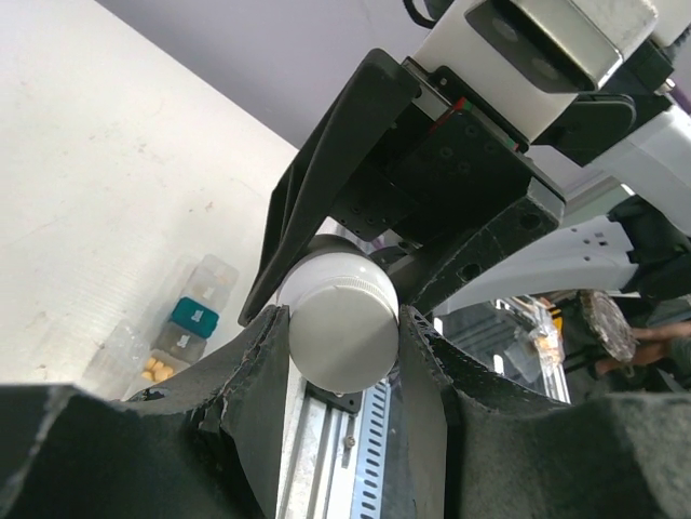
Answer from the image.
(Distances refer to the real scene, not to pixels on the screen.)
point x=45, y=480 distance from point x=319, y=433:
0.434m.
point x=457, y=343 distance from point x=626, y=457:
0.674m.
point x=114, y=279 distance from point x=73, y=494:
0.389m.
nearer of point x=314, y=294 and point x=626, y=457:
Point x=626, y=457.
depth to point x=73, y=494:
0.034m.
point x=457, y=343 distance from viewpoint:
0.676m.
